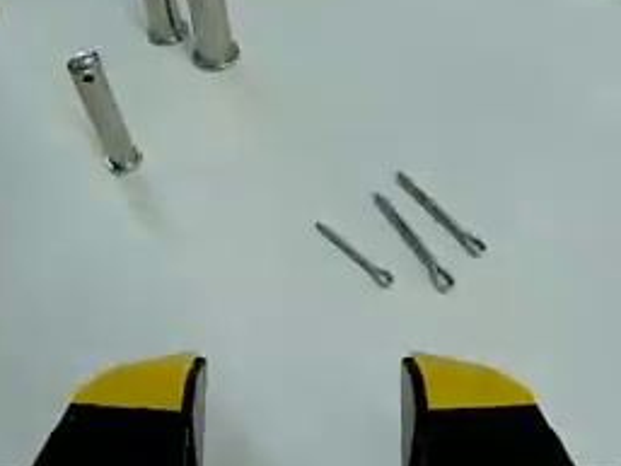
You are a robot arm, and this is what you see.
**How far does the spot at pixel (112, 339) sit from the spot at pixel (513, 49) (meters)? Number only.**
0.264

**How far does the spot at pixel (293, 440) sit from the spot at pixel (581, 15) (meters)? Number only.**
0.318

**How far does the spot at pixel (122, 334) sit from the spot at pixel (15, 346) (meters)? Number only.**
0.048

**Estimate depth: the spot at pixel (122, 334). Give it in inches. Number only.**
7.4

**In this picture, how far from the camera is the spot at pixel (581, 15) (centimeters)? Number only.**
29.8

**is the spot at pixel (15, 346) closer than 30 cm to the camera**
Yep

